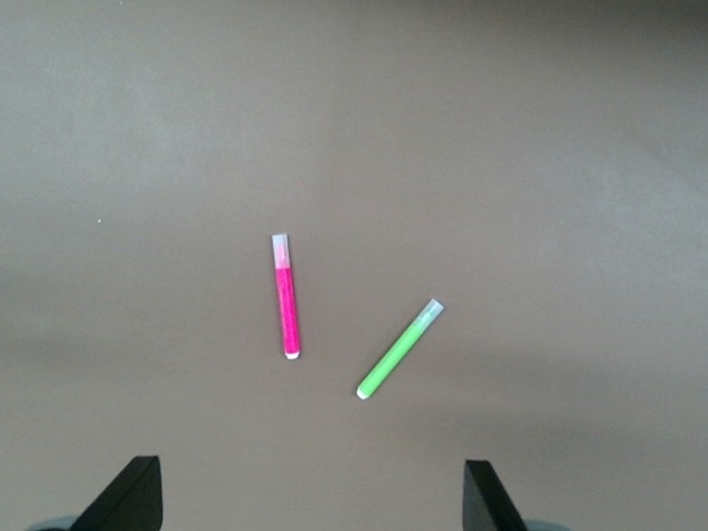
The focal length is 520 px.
### Where along the depth axis is the spot at pixel x=345, y=103, counting from the camera? No need to be exact. Answer in a sentence.
The spot at pixel x=345, y=103 has a depth from the camera of 535 millimeters.

### How long would a straight line from the spot at pixel x=700, y=0 to the spot at pixel x=23, y=9 be? No need to be exact. Answer in a sentence.
The distance separating the spot at pixel x=700, y=0 and the spot at pixel x=23, y=9 is roughly 685 millimeters.

### camera to the spot at pixel x=644, y=386 distance pls
No need to be exact. Answer in a sentence.
Measured from the camera, the spot at pixel x=644, y=386 is 560 millimeters away.

### Depth to the spot at pixel x=344, y=350, please. No need to be exact. Answer in a sentence.
The spot at pixel x=344, y=350 has a depth from the camera of 556 millimeters.

### So how far away from us is the spot at pixel x=700, y=0 in this picture? No need to be exact. Answer in a sentence.
Seen from the camera, the spot at pixel x=700, y=0 lies at a depth of 528 millimeters.

### How far back from the lens is the spot at pixel x=224, y=410? No need to be exact. Answer in a sentence.
Seen from the camera, the spot at pixel x=224, y=410 lies at a depth of 563 millimeters.

### Could you estimate how far the spot at pixel x=23, y=9 is from the camera? No need to be exact. Answer in a sentence.
The camera depth at the spot at pixel x=23, y=9 is 527 millimeters.

